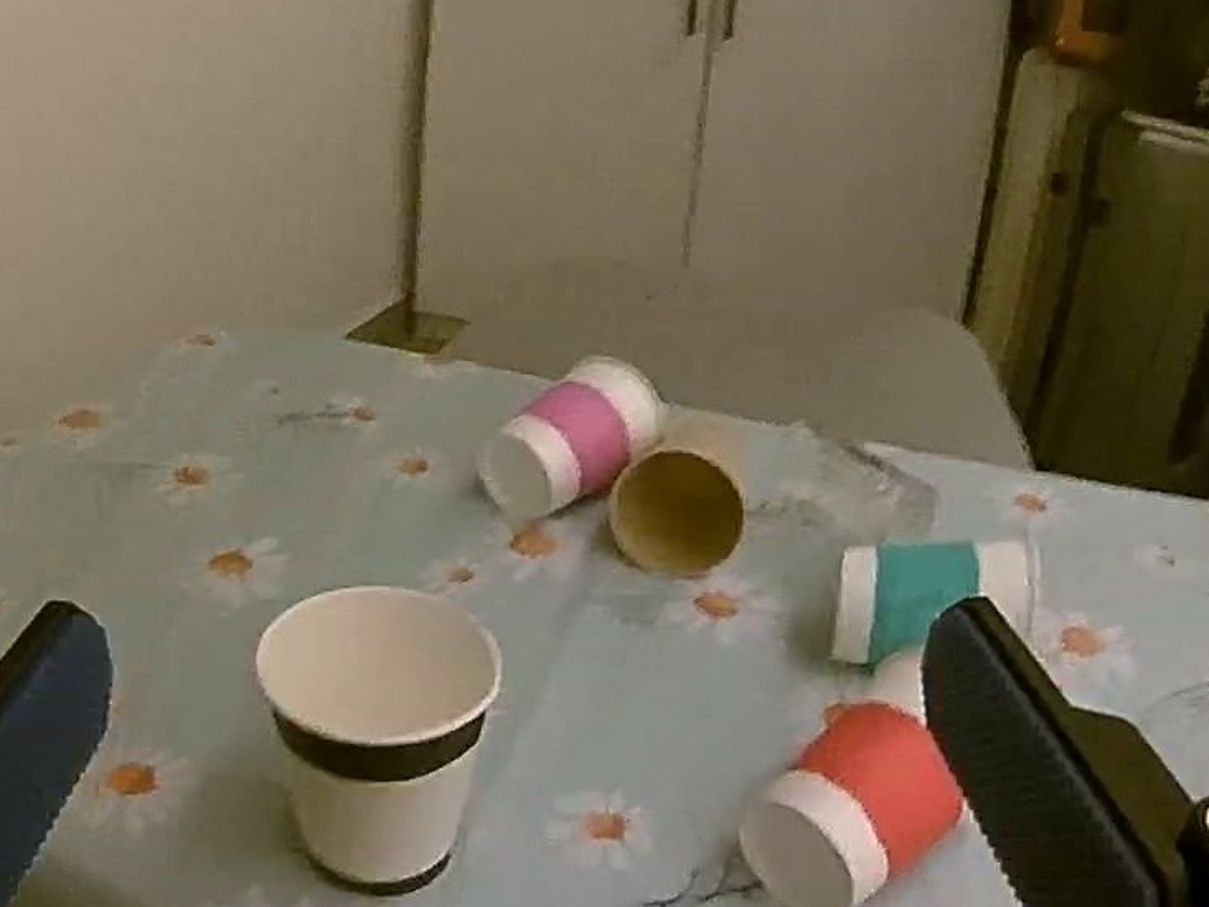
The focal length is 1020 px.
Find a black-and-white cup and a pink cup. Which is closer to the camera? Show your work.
Black-and-white cup: at (378, 680), depth: about 29.3 cm
Pink cup: at (599, 419), depth: about 55.8 cm
Comparison: 29.3 < 55.8
Closer to the camera: black-and-white cup
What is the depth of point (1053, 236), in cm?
125.3
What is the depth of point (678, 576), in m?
0.510
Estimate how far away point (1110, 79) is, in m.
1.164
